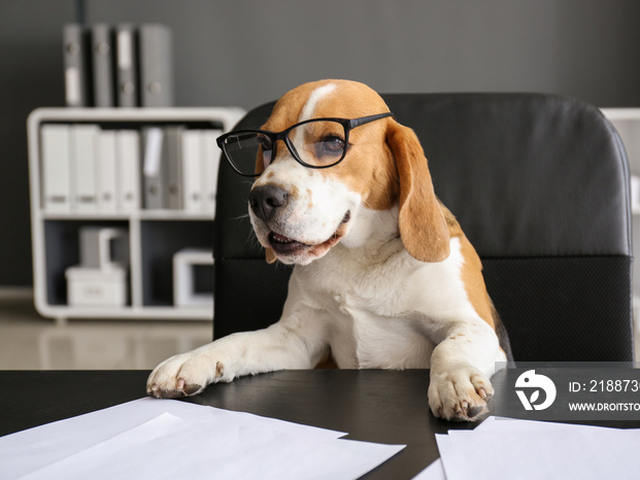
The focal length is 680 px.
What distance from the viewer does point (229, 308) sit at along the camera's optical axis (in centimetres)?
123

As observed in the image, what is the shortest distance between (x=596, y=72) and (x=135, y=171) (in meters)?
2.51

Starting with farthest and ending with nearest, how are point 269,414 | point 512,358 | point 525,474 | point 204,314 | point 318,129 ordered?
point 204,314
point 512,358
point 318,129
point 269,414
point 525,474

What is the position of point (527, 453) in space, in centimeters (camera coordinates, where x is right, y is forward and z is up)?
(16, 51, -16)

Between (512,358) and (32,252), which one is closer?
(512,358)

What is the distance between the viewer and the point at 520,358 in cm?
121

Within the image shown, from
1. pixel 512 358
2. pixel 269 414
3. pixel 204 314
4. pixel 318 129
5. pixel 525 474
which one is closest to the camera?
pixel 525 474

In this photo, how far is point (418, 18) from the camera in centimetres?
373

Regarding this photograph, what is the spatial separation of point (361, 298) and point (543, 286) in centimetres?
42

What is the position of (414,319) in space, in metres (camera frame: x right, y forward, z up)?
(0.13, 0.94, -0.11)

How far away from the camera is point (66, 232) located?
3.82 metres

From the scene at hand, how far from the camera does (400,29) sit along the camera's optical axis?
12.3 ft

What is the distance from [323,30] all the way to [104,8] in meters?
1.26

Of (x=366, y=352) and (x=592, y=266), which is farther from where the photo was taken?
(x=592, y=266)

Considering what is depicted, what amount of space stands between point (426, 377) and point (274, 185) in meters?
0.29

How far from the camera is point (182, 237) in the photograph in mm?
3884

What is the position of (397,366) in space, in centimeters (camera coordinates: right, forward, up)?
(11, 96, -18)

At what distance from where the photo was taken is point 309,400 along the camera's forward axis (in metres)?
0.67

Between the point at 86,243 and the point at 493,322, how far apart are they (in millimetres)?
3008

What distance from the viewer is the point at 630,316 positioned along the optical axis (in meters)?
1.17

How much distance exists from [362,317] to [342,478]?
0.47 m

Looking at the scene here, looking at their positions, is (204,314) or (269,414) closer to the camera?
(269,414)

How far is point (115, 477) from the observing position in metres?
0.49
